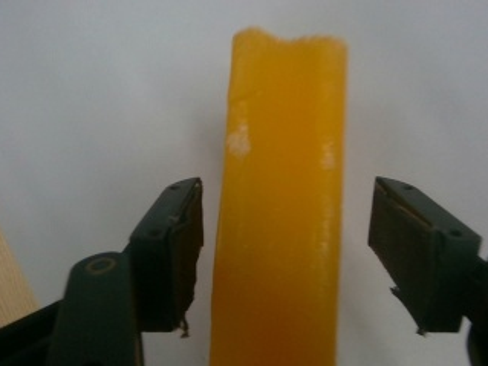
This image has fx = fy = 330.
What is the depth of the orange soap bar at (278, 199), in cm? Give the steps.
Actual size ≈ 2.9 cm
Edge pixels: (222, 197), (340, 202)
Size in the image = √((340 − 222)² + (202 − 197)²) = 118 px
Distance = focal length × actual size ÷ size in the image = 330 × 2.9 ÷ 118 = 8.1 cm
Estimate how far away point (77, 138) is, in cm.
14.5
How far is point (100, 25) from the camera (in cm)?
15.0
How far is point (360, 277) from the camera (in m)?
0.139
